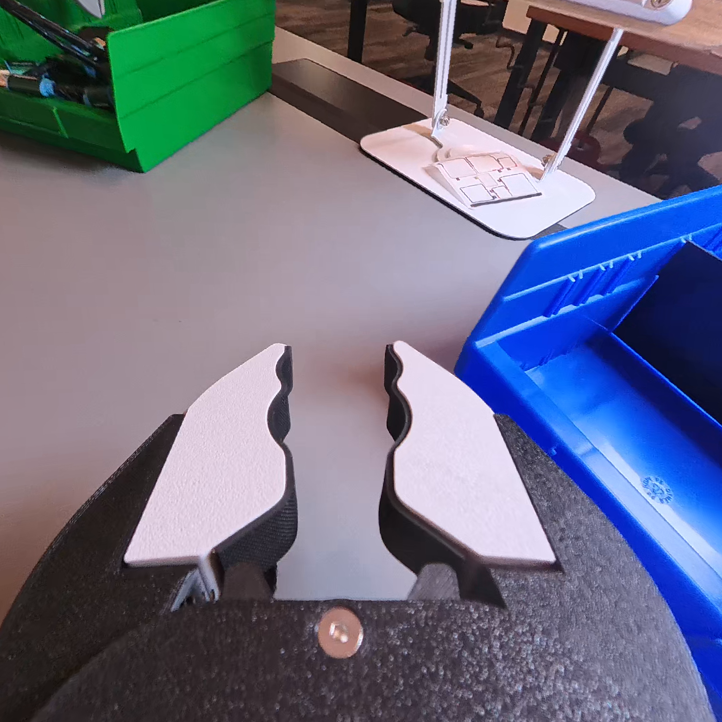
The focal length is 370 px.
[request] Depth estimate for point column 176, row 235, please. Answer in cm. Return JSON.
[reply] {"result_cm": 30.0}
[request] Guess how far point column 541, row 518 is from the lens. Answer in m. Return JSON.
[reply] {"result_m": 0.070}
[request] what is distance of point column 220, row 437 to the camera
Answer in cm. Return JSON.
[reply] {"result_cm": 8.4}
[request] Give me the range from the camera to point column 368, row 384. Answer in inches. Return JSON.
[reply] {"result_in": 9.2}
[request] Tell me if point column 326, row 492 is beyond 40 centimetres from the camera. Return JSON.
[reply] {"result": false}
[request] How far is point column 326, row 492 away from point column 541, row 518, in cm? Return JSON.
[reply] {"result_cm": 13.6}
